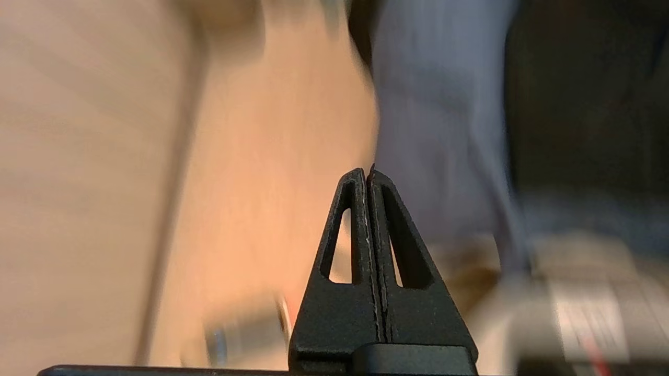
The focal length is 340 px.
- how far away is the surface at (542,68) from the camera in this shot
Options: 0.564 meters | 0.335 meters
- 0.335 meters
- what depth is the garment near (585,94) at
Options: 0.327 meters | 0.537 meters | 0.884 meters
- 0.327 meters
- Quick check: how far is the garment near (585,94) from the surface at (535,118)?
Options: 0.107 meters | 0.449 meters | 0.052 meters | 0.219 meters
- 0.052 meters
